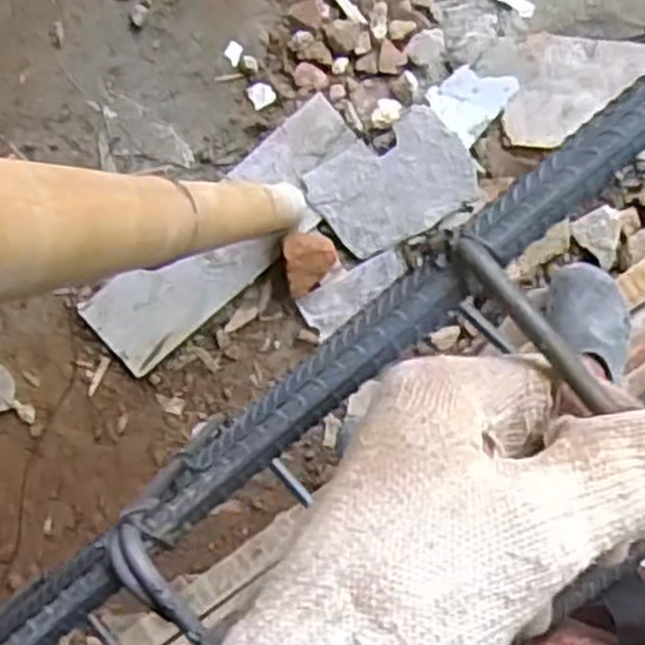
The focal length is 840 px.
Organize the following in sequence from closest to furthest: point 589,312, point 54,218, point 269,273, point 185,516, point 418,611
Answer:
point 418,611
point 185,516
point 54,218
point 589,312
point 269,273

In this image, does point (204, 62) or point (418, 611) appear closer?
point (418, 611)

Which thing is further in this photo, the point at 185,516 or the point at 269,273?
the point at 269,273

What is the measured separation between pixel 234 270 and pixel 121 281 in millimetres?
195

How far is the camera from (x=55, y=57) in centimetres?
134.7

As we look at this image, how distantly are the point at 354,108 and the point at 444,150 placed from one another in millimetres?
153

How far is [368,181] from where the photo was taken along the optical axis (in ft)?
4.266

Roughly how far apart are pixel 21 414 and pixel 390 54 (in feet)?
2.770

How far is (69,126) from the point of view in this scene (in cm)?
137.0

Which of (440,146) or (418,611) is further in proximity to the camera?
(440,146)

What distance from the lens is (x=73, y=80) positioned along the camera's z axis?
1358 mm

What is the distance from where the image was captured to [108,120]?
1368 millimetres

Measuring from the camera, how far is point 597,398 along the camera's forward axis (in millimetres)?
266

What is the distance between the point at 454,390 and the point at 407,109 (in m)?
1.072

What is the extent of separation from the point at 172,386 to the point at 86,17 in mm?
612

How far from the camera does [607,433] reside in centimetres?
23.1

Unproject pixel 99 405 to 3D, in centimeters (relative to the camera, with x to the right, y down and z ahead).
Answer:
(-37.7, 14.1, 142.4)

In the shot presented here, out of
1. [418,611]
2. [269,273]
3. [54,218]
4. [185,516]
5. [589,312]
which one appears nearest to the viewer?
[418,611]

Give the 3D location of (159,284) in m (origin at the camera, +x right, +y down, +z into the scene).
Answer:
(-0.270, -0.063, 1.390)

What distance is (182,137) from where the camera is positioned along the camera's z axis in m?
1.353

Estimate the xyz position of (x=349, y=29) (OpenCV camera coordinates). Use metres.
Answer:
(0.041, -0.446, 1.285)

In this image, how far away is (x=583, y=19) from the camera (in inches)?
48.29

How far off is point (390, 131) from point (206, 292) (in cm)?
39.0
